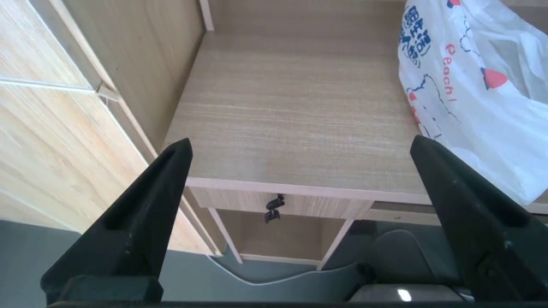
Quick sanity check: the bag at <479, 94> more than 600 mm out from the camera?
no

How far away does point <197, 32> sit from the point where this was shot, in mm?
It's 496 mm away.

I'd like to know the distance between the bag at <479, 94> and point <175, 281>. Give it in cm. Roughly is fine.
About 94 cm.

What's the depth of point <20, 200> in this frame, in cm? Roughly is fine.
68 cm, roughly.

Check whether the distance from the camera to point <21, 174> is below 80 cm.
yes

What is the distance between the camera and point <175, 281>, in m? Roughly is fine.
That's 0.92 m.

